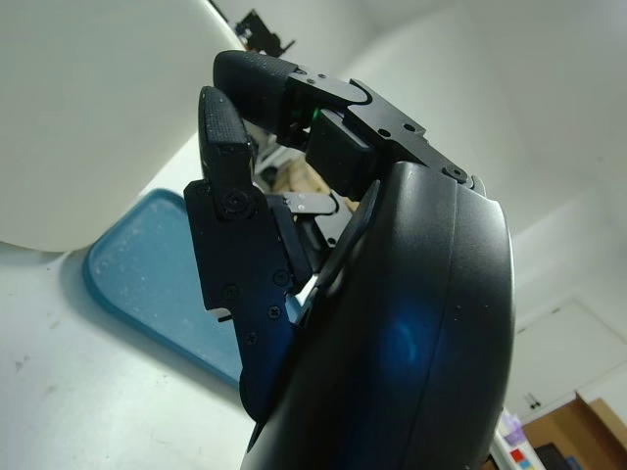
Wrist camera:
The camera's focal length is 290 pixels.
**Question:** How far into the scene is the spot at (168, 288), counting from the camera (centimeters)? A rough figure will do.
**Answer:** 21

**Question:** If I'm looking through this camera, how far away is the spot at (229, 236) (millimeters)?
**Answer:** 78

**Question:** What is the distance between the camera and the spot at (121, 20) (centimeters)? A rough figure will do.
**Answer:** 11

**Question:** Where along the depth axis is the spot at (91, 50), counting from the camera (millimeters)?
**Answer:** 117

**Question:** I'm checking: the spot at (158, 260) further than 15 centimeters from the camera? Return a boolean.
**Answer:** True

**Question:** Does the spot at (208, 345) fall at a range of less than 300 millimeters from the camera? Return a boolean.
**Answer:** True

